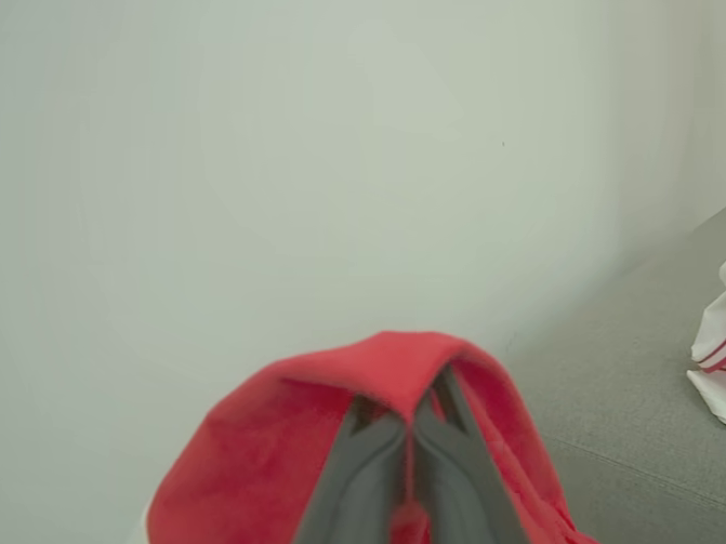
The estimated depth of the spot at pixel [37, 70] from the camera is 576 millimeters.
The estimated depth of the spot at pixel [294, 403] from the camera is 115 millimeters.
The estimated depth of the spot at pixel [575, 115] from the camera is 1093 millimeters.
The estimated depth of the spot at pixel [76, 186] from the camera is 616 millimeters.
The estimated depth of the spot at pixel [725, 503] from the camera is 445 millimeters.
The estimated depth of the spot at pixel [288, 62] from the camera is 727 millimeters.
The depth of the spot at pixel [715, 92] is 1462 millimeters.
